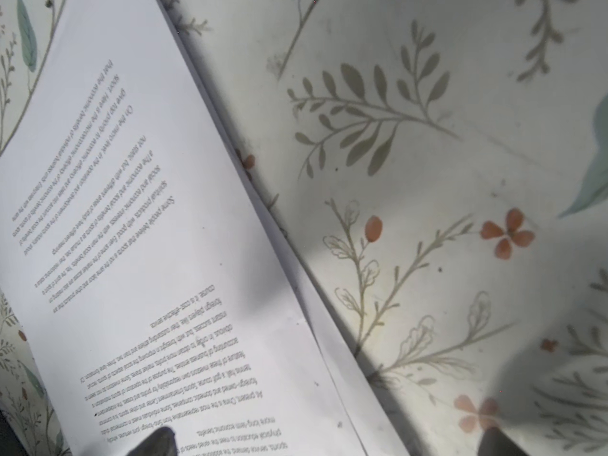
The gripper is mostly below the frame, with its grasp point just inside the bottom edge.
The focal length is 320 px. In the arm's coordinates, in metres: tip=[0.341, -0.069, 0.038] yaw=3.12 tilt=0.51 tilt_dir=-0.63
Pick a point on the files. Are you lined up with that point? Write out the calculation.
Files: pixel (144, 280)
Spot straight below the gripper: (357, 394)
Offset right in the picture: about -0.109 m
Offset up in the picture: about 0.031 m
Picture right, in the arm's axes = (cos(yaw), sin(yaw)) = (cos(3.12), sin(3.12)) = (-1.000, 0.022)
Picture up, in the arm's axes = (-sin(yaw), cos(yaw)) = (-0.022, -1.000)
Move = offset right * picture right + offset up * picture up = -0.109 * (-1.000, 0.022) + 0.031 * (-0.022, -1.000) = (0.108, -0.033) m
Target = tip + move = (0.341, -0.069) + (0.108, -0.033) = (0.449, -0.102) m
Length of the move = sqrt(0.108^2 + (-0.033)^2) = 0.113 m
Lined up (within 0.02 m)? 0.113 >= 0.02, so no
